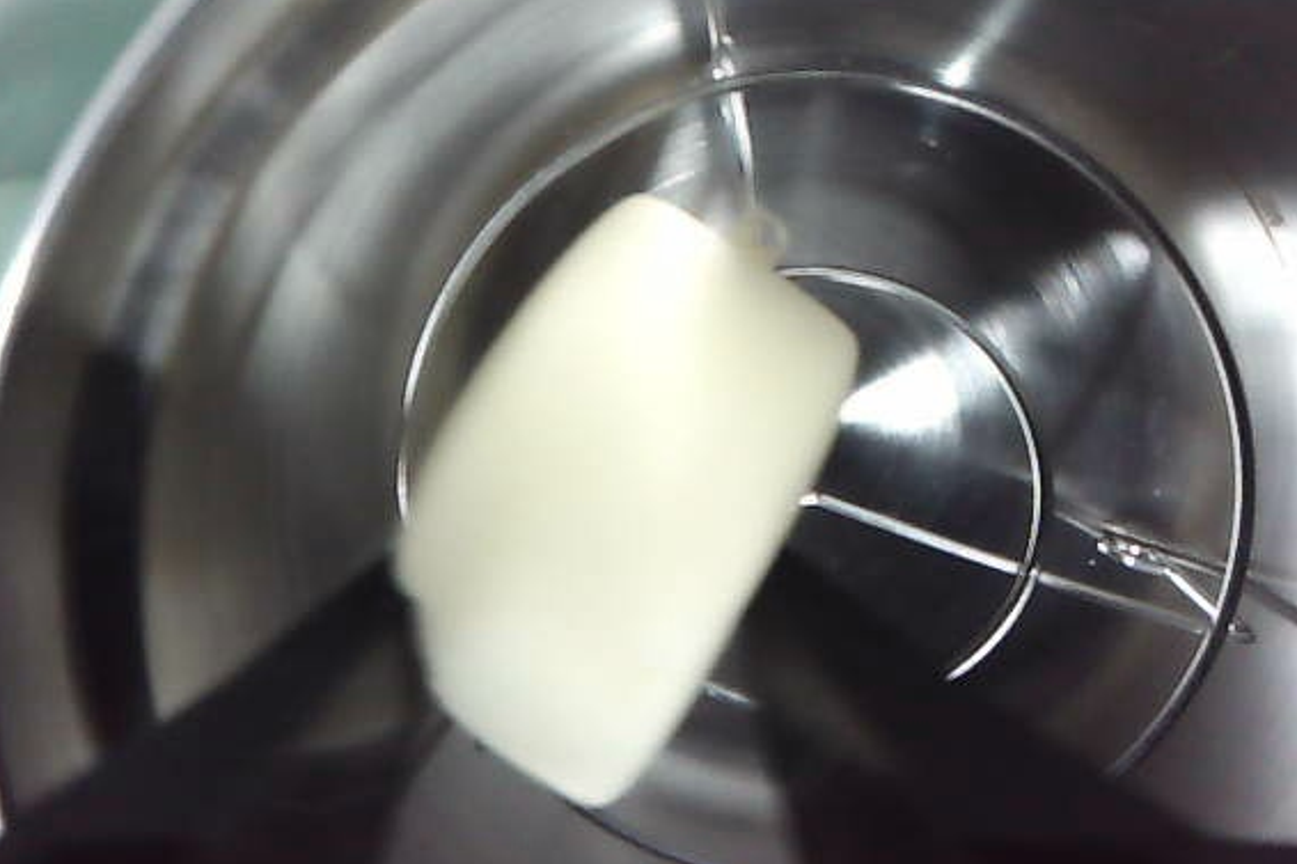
Input: how far away is the smooth bun at pixel (624, 491) from the camera in this shot
A: 0.063 m
B: 0.099 m
Output: B
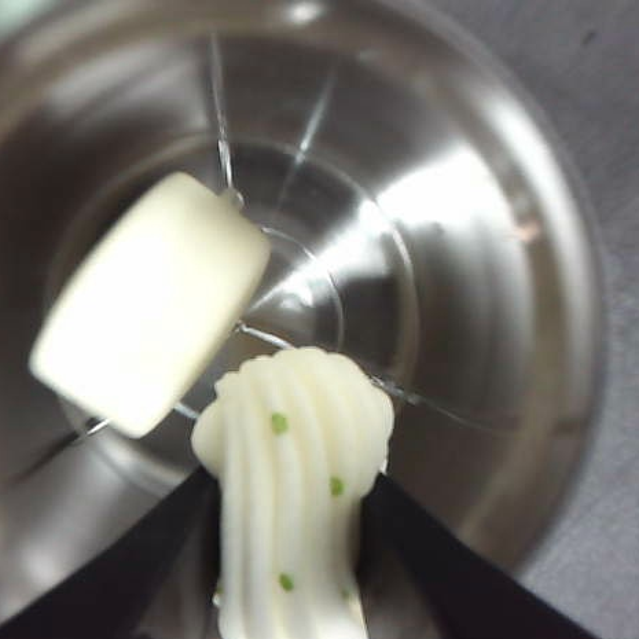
Input: how far away is the smooth loaf-shaped bun at pixel (151, 307) from the camera in this shot
A: 0.137 m
B: 0.288 m
Output: A
